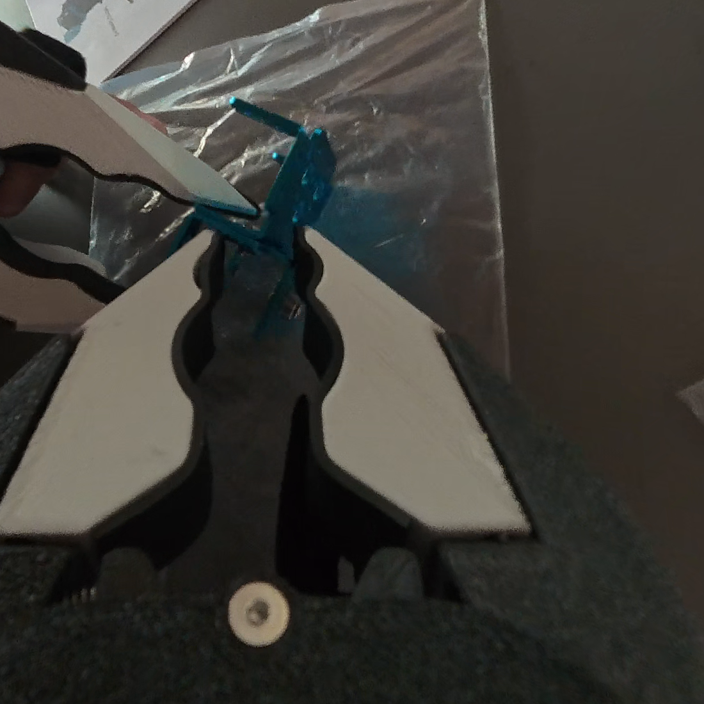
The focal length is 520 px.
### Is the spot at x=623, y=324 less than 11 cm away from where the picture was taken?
no

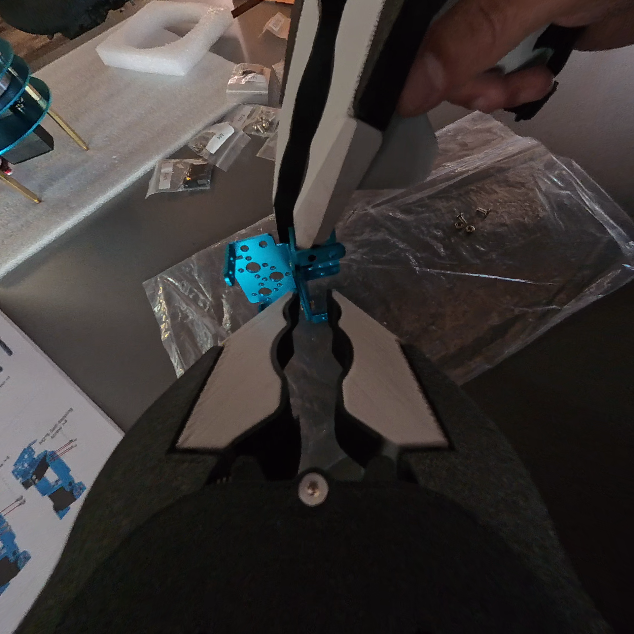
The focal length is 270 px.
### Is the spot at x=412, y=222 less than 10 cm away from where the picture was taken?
no

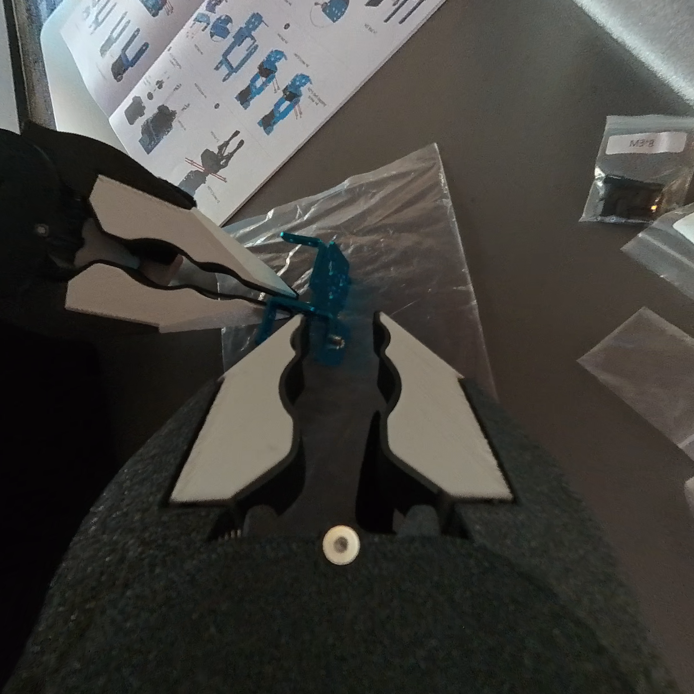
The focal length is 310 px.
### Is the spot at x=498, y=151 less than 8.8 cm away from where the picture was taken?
no

